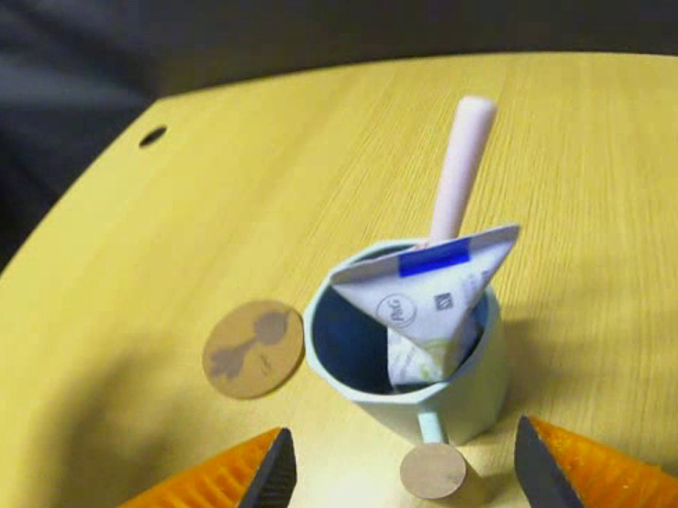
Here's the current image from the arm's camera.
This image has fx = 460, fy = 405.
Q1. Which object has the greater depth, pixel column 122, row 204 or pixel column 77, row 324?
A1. Pixel column 122, row 204

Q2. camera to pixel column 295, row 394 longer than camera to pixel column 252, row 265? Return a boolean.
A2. False

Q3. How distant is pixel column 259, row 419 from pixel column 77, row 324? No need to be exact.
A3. Roughly 11 inches

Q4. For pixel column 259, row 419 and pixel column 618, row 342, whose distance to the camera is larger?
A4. Pixel column 259, row 419

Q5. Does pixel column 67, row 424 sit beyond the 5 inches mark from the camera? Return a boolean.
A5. True

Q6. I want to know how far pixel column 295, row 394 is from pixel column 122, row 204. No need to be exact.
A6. Roughly 16 inches

